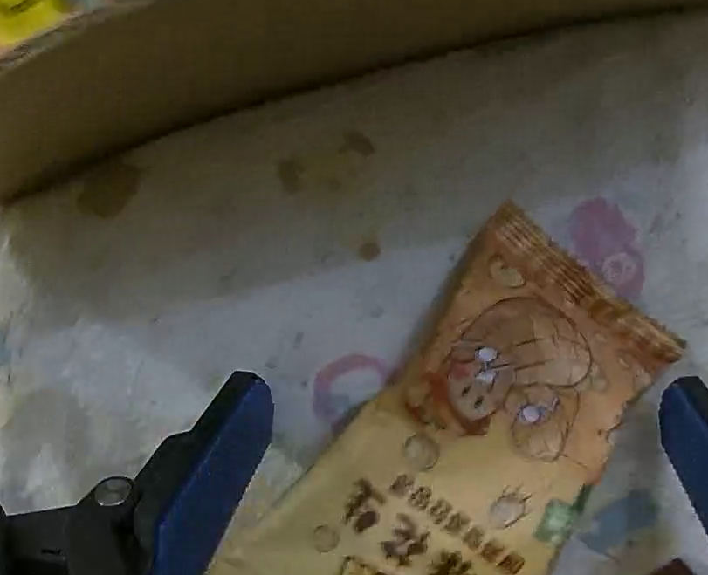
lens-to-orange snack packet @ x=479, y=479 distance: 10.5 cm.
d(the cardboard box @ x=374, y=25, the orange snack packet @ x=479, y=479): 9.0 cm.
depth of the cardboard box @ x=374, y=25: 8.5 cm.
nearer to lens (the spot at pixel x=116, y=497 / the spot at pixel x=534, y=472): The spot at pixel x=116, y=497.
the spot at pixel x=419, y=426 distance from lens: 11.0 cm.
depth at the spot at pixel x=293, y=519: 10.9 cm.
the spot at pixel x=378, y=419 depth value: 11.3 cm.
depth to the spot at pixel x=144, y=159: 13.4 cm.
